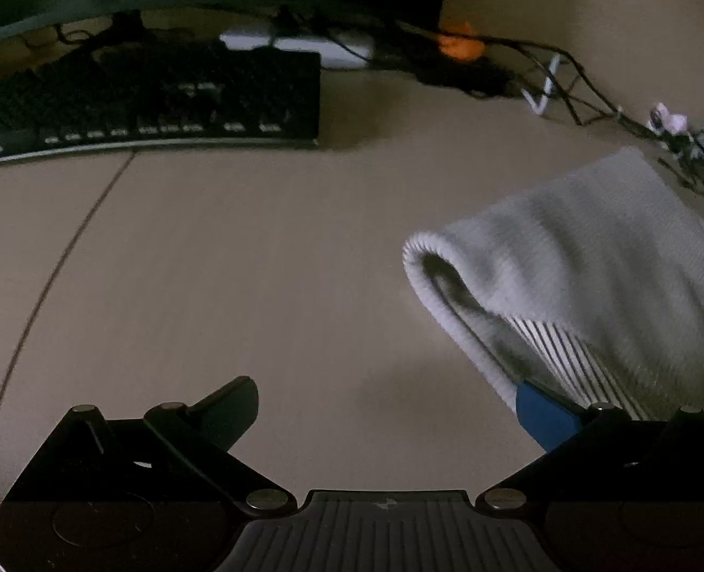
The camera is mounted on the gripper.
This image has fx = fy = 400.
depth of the black keyboard at (131, 99)
Tell me briefly.
I'd estimate 26.2 cm.

Estimate how far from the lens pixel (50, 145) is. Tell me briefly.
Roughly 24.5 cm from the viewpoint.

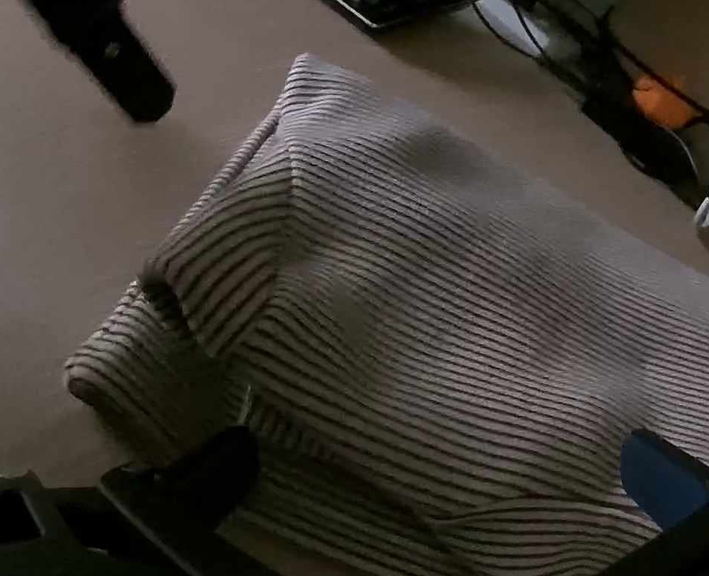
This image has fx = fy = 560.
depth of the beige desk at (17, 186)
Tell me briefly.
I'd estimate 19.0 cm.

Estimate how far from the lens the folded striped garment at (445, 320) is. Tell me briefly.
Roughly 17.9 cm from the viewpoint.

